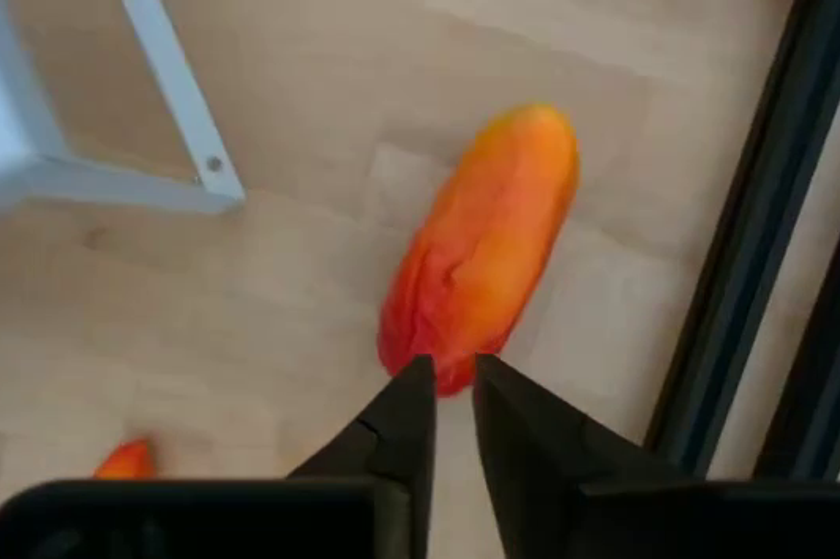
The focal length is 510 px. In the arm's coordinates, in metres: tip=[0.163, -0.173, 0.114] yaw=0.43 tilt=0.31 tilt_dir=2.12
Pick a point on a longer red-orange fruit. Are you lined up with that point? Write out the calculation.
Longer red-orange fruit: at (487, 237)
Spot straight below the gripper: (439, 329)
Gap right in the image ≈ 0.016 m
Gap up in the image ≈ 0.032 m
Image right, in the arm's axes = (cos(yaw), sin(yaw)) = (cos(0.43), sin(0.43)) = (0.909, 0.417)
Image up, in the arm's axes = (-sin(yaw), cos(yaw)) = (-0.417, 0.909)
Move = gap right · image right + gap up · image up = 0.016 · (0.909, 0.417) + 0.032 · (-0.417, 0.909) = (0.001, 0.036) m
Target = tip + move = (0.163, -0.173) + (0.001, 0.036) = (0.164, -0.137) m
Distance to move = √(0.001² + 0.036²) = 0.036 m
Lined up (within 0.02 m)? 0.036 ≥ 0.02, so no
